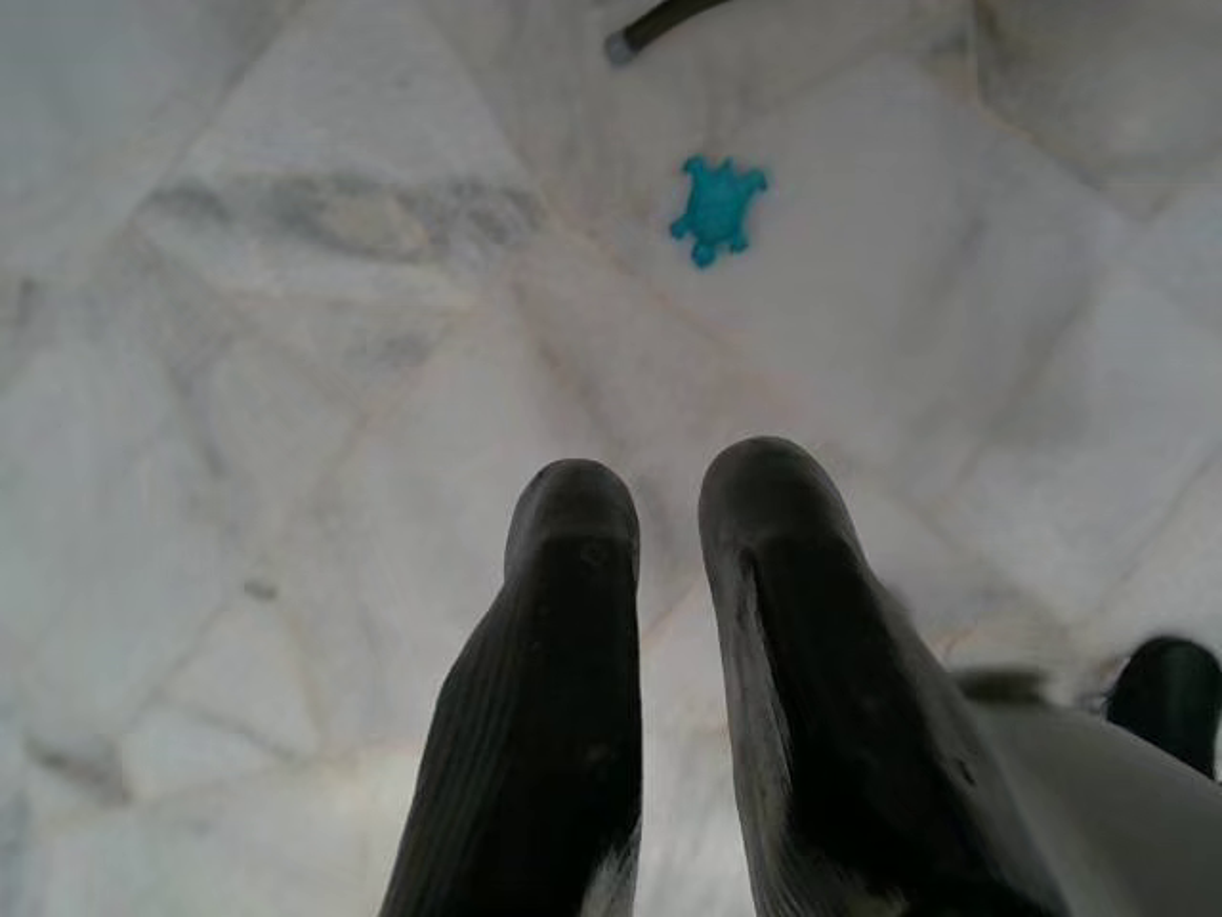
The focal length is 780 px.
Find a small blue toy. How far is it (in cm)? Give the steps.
Pixel: (718, 199)
Edges: (706, 267), (729, 159)
Apparent size = √((729 − 706)² + (267 − 159)²) = 110 px
Actual size ≈ 9.1 cm
Depth = focal length × actual size / apparent size = 780 × 9.1 / 110 = 64.5 cm
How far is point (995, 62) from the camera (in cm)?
63.9
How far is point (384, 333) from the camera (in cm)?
69.2
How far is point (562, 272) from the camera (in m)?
0.673
